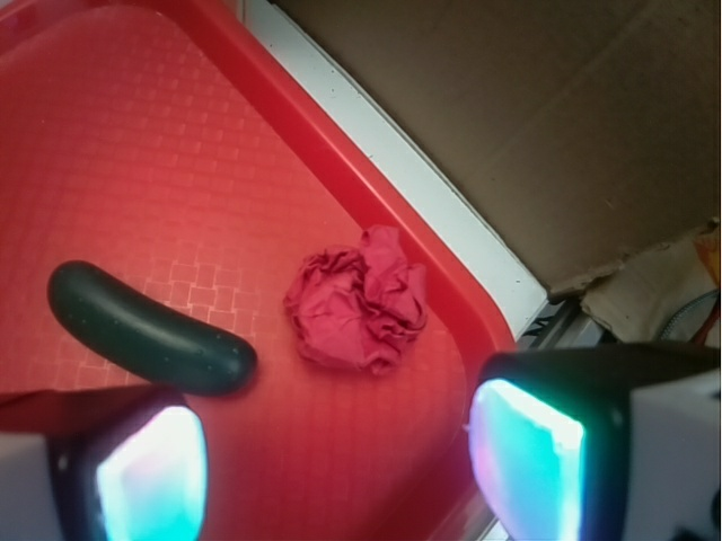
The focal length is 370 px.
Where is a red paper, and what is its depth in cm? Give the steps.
Location: (354, 301)
Edge pixels: (299, 336), (424, 278)
Size in the image = sqrt((424 - 299)^2 + (336 - 278)^2) = 138 px
True size: about 4.8 cm
Depth = focal length * true size / size in the image = 370 * 4.8 / 138 = 12.9 cm
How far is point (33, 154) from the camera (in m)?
0.15
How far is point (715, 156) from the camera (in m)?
0.10
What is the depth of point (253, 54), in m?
0.17
